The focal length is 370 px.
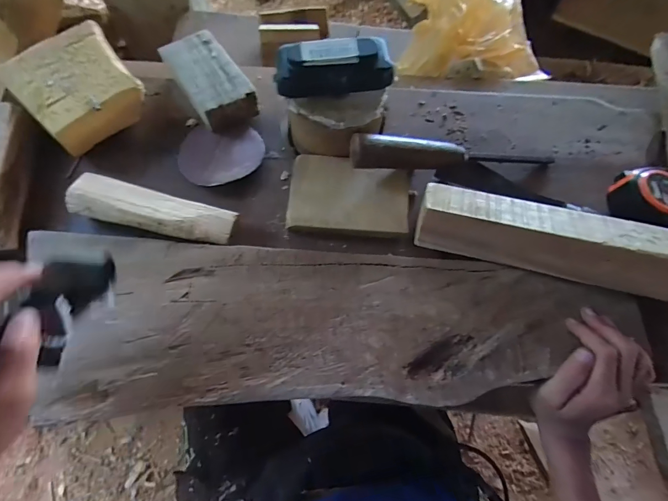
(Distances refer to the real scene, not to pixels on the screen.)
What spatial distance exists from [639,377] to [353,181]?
30.2 cm

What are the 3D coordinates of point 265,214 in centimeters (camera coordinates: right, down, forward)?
(-7.2, -3.8, 39.0)

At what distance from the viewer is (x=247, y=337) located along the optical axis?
1.051 feet

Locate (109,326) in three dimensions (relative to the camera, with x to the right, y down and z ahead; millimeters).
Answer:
(-192, 65, 317)

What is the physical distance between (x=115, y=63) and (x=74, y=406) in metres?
0.345

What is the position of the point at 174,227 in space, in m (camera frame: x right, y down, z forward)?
(-0.151, -0.022, 0.350)

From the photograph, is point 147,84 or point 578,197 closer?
point 578,197

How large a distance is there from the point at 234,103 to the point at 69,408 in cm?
31.9

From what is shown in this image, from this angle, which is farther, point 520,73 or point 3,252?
point 520,73

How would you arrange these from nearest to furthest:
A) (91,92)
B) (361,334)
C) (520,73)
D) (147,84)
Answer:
(361,334), (91,92), (147,84), (520,73)

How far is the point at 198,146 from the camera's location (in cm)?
41.8

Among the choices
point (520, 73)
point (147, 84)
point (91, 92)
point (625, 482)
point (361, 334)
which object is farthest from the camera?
point (625, 482)

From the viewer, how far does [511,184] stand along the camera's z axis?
405 mm

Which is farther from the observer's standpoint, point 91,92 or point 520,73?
point 520,73

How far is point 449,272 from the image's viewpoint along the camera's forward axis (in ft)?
1.140

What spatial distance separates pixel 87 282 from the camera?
0.272m

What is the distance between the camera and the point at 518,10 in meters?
0.533

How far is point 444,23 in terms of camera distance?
1.689 feet

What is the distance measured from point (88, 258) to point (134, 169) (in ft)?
0.567

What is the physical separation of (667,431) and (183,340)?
4.000 ft

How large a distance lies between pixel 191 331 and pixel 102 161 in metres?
0.228

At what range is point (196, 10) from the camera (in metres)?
0.633

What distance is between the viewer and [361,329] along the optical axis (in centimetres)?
32.7
